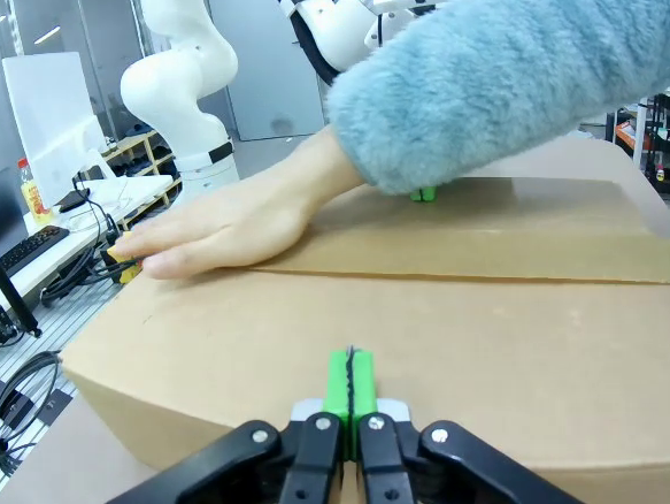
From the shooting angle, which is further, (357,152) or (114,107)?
(114,107)

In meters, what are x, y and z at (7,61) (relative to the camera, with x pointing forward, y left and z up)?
(0.587, 0.675, 0.400)

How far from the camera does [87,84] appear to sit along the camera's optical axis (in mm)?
2543

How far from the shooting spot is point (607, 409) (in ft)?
0.389

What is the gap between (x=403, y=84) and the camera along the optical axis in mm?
214

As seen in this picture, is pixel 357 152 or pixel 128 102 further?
pixel 128 102

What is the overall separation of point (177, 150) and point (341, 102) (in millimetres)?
554

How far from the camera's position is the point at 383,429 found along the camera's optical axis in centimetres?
10.3

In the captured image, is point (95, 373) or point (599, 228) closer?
point (95, 373)

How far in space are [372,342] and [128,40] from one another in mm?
3647

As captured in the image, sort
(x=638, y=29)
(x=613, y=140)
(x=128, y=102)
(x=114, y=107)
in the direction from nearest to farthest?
(x=638, y=29) < (x=128, y=102) < (x=613, y=140) < (x=114, y=107)

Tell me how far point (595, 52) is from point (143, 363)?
0.299 meters

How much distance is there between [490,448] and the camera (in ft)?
0.295

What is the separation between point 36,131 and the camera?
0.734m

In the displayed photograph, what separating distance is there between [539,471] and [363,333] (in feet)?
0.310

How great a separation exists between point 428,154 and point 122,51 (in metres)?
3.520

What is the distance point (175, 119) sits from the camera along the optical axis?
0.634 meters

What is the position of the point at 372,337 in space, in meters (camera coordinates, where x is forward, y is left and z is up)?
(0.174, -0.016, -0.037)

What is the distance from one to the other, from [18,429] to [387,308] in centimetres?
60.9

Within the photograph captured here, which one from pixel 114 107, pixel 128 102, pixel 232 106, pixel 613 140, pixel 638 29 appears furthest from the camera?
pixel 232 106

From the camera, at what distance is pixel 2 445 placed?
408mm

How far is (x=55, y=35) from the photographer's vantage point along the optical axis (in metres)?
2.153

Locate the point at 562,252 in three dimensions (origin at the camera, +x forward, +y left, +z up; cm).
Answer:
(20.1, -12.4, 0.0)
